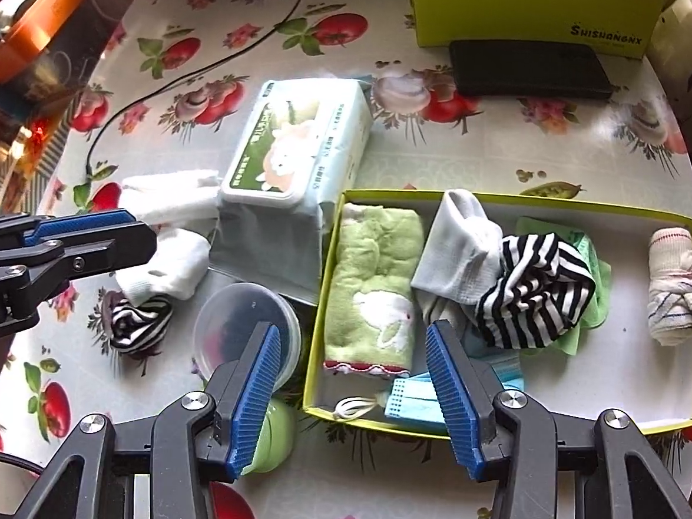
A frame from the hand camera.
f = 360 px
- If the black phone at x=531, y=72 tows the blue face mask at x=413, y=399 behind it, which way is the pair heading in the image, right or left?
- right
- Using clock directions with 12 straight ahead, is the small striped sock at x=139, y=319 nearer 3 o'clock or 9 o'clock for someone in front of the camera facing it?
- 3 o'clock
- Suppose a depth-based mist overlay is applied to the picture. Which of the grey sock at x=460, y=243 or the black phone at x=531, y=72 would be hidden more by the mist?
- the black phone
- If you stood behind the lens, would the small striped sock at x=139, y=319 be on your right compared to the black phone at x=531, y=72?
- no
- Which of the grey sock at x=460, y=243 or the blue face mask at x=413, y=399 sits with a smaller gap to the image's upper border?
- the grey sock
